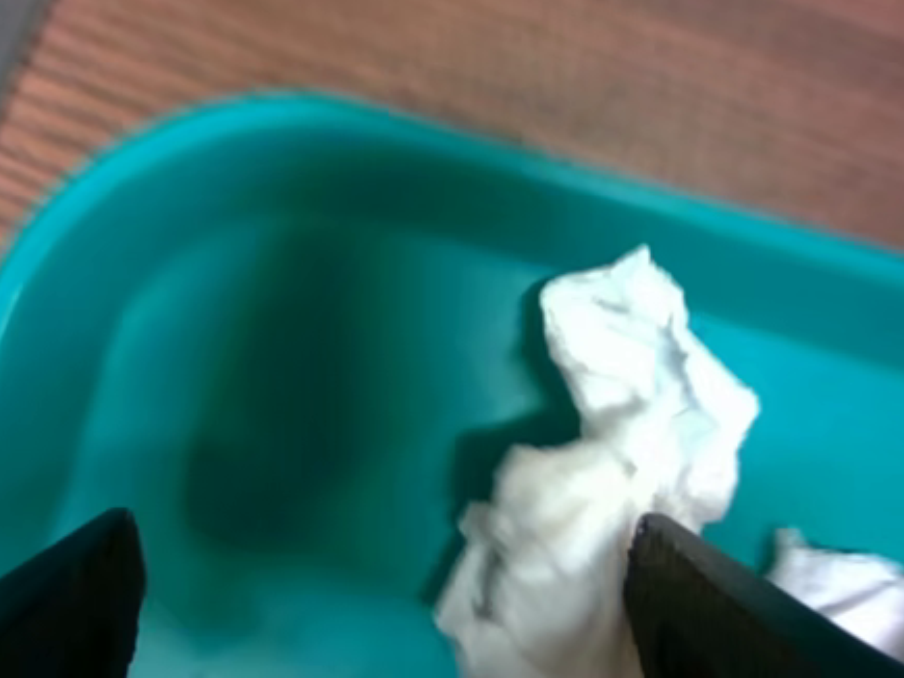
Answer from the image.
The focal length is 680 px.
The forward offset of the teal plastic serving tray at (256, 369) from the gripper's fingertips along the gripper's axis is 26 millimetres.
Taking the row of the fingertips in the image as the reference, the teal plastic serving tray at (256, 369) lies above it.
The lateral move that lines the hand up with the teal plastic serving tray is 21 millimetres to the left.
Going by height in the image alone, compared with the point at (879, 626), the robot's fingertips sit higher.
